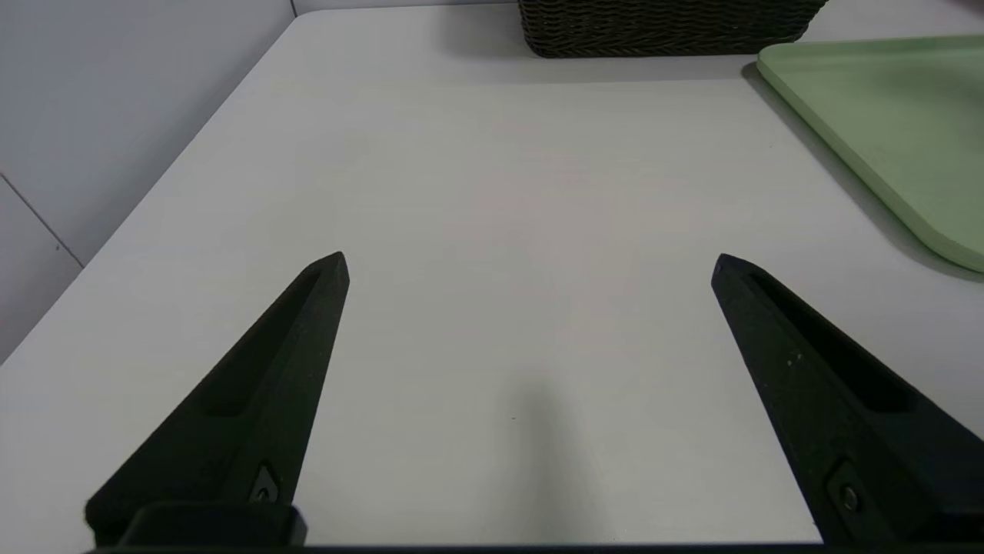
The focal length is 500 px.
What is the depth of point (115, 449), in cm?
18.9
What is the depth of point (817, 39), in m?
0.44
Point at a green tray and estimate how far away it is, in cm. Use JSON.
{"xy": [886, 95], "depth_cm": 35.9}
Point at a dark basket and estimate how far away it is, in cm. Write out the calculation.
Location: (572, 28)
Edge pixels: (523, 28), (806, 28)
Span in pixels = 806 − 523 = 283 px
Actual span ≈ 23.4 cm
Distance = focal length × actual span / span in pixels = 500 × 23.4 / 283 = 41.3 cm
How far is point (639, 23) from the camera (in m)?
0.40
